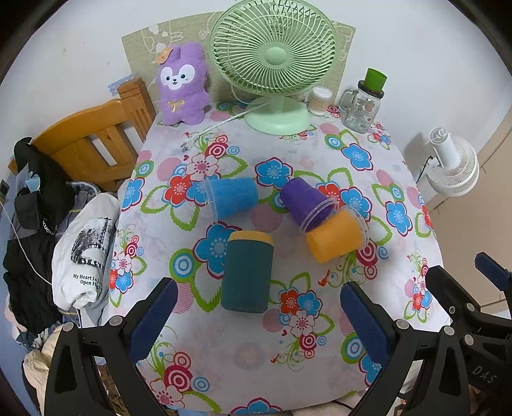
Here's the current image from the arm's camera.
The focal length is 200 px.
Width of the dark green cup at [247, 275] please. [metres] About 0.064 metres.
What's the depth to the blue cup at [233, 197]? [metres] About 0.299 metres.
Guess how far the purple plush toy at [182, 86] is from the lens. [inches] About 14.0 inches.
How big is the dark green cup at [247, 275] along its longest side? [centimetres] About 11.2 centimetres.
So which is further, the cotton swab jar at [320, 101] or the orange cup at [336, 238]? The cotton swab jar.
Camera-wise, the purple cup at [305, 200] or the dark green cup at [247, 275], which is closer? The dark green cup.
